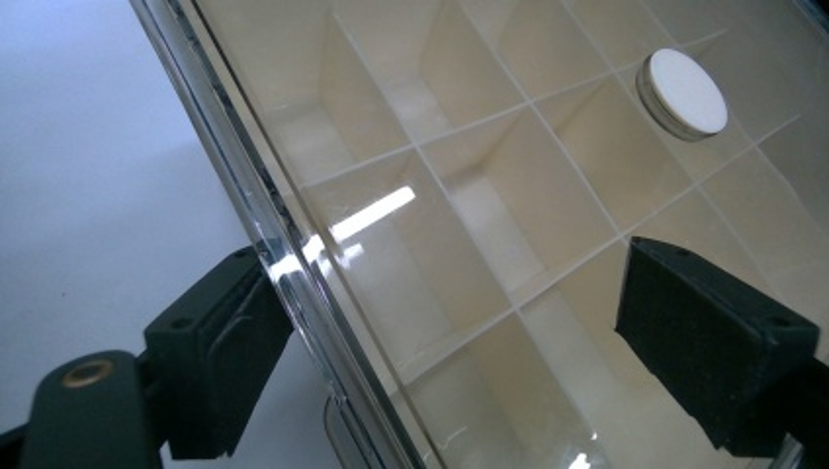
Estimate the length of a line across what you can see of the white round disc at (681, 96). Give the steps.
Real span ≈ 3.3 cm
Edge pixels: (647, 58), (713, 133)
Span in pixels = √((713 − 647)² + (133 − 58)²) = 100 px
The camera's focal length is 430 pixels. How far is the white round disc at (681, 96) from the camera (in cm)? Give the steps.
Distance from the camera = focal length × real span / span in pixels = 430 × 3.3 / 100 = 14.2 cm
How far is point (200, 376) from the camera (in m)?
0.061
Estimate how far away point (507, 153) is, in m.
0.191
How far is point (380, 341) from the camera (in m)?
0.162
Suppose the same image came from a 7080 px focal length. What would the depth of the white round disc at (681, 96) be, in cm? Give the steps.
Distance from the camera = focal length × real span / span in pixels = 7080 × 3.3 / 100 = 233.6 cm
